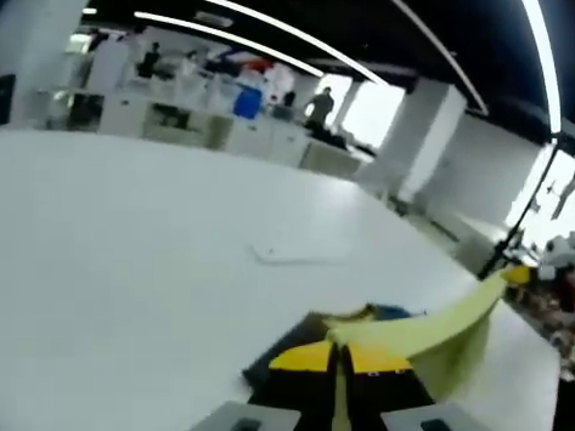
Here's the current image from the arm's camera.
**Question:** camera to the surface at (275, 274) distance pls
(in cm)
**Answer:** 40.5 centimeters.

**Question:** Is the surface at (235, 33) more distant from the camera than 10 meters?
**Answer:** No.

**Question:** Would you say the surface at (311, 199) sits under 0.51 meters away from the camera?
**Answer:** No.

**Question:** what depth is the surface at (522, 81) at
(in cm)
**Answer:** 202.0 centimeters.

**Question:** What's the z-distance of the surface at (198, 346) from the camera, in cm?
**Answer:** 24.0 centimeters.

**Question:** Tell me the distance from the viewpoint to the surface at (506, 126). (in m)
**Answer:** 3.290 meters.

